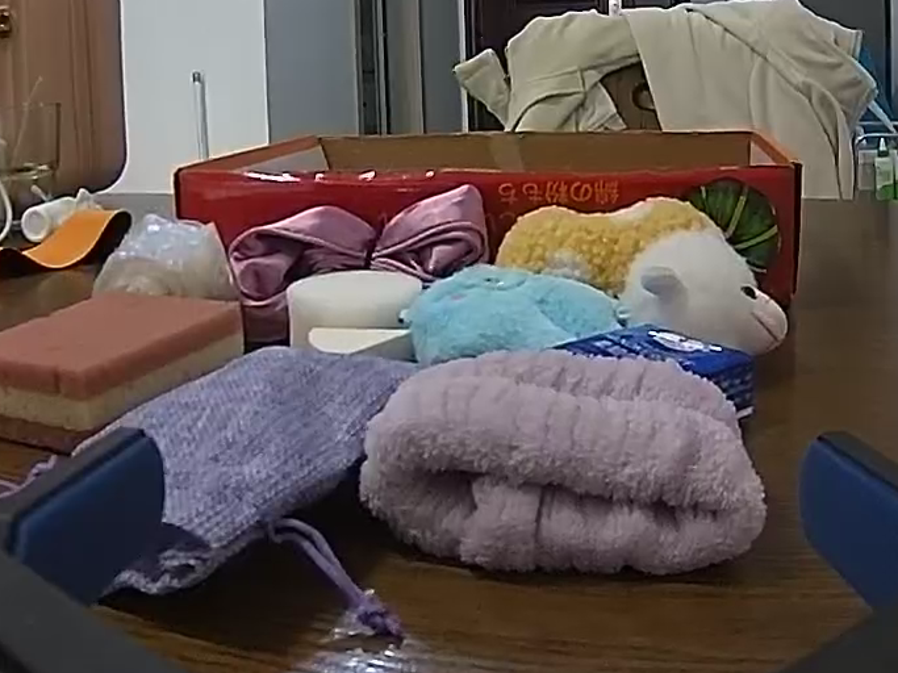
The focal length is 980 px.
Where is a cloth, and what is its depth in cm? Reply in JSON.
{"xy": [508, 462], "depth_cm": 23.4}
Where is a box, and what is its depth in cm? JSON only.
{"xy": [742, 176], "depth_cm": 45.7}
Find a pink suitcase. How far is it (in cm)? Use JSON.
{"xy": [11, 28], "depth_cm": 78.5}
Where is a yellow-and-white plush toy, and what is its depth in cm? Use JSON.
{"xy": [654, 254], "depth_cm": 39.0}
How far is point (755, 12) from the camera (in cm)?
132.3
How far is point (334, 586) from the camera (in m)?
0.229
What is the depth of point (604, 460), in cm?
23.2
